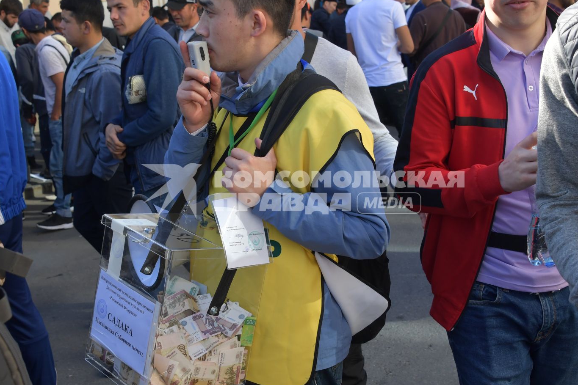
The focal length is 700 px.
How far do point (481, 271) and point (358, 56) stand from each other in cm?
545

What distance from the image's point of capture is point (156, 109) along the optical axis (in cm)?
391

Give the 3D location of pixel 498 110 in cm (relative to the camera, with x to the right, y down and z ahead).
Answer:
(62, -25, 209)

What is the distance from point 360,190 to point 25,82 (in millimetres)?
7165

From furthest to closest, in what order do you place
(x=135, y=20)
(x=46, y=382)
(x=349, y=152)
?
(x=135, y=20), (x=46, y=382), (x=349, y=152)

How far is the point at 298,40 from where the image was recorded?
210 centimetres

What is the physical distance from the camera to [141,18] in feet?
14.0

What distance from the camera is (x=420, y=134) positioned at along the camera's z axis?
84.5 inches

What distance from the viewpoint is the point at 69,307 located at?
496cm

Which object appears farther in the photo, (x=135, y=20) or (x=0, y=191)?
(x=135, y=20)

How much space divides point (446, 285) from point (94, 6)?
10.4 feet

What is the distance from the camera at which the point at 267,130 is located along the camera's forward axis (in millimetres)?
1967

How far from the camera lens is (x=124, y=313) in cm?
188

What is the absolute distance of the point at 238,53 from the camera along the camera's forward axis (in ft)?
6.70

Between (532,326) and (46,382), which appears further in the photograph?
(46,382)

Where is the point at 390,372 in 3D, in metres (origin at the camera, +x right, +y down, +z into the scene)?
(0.55, 0.98, 3.82)

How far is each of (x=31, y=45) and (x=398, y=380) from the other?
6334mm

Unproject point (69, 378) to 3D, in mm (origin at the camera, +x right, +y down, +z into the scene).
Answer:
(-1224, 1041, 3958)

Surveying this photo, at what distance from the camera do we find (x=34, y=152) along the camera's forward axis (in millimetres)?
10028

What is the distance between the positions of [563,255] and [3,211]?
276 cm

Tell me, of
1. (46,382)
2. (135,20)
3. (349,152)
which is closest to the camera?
(349,152)

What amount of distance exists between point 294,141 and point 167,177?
569 millimetres

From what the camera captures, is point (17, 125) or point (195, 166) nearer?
point (195, 166)
